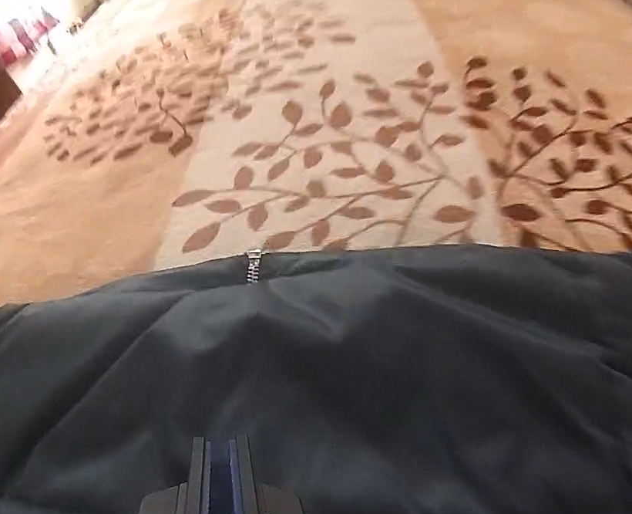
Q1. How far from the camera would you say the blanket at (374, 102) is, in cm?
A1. 42.0

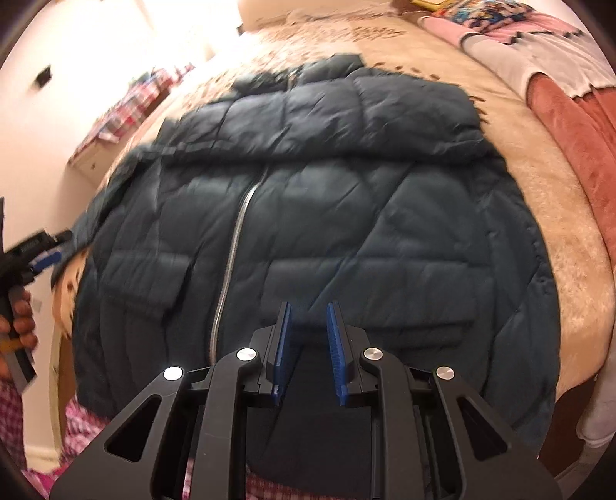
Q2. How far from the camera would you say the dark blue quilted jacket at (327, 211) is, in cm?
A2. 18.1

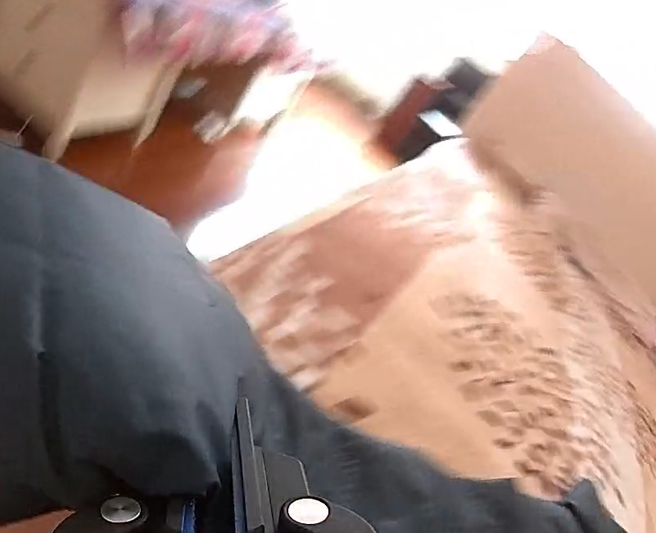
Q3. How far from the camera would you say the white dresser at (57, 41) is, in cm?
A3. 101.8

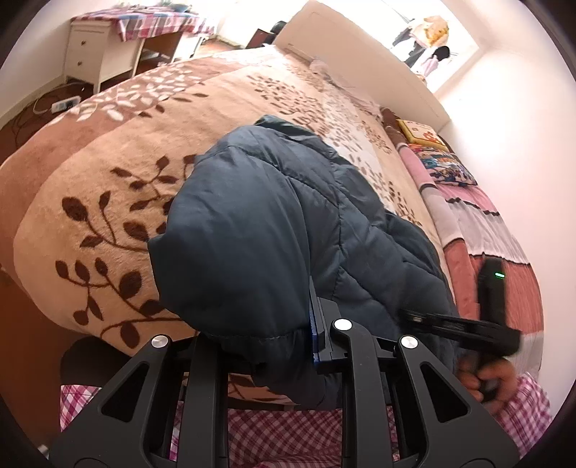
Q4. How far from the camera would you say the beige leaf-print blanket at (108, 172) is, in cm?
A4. 17.4

